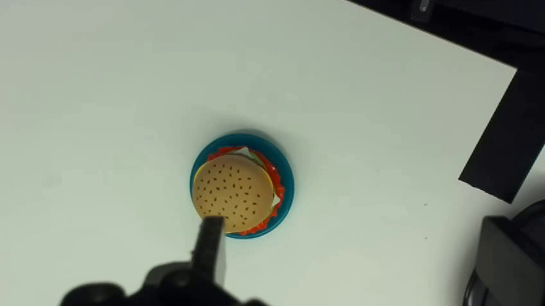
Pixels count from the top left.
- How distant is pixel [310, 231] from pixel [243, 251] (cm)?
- I get 6.8 cm.
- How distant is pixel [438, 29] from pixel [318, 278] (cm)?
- I get 25.7 cm.
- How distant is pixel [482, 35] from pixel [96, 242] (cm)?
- I get 42.1 cm.
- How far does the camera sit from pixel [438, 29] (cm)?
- Depth: 44.0 cm.
